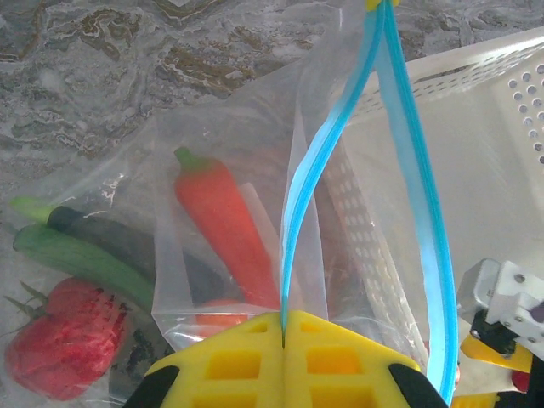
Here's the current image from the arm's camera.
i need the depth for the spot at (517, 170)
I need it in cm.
Approx. 37 cm
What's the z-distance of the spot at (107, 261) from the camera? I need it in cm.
Approx. 25 cm
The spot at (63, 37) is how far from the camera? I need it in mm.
Approx. 290 mm
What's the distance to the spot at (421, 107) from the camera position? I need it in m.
Approx. 0.35 m
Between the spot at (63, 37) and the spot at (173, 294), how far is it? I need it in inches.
Approx. 10 in
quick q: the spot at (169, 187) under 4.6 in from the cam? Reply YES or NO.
NO
